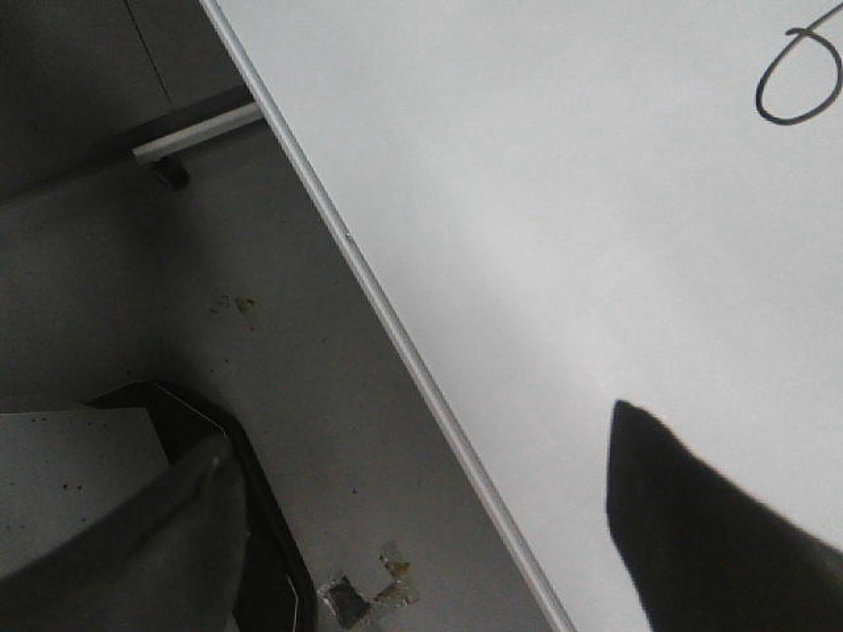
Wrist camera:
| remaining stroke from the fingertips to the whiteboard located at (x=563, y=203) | 25.5cm |
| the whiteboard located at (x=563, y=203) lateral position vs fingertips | right 7.5cm |
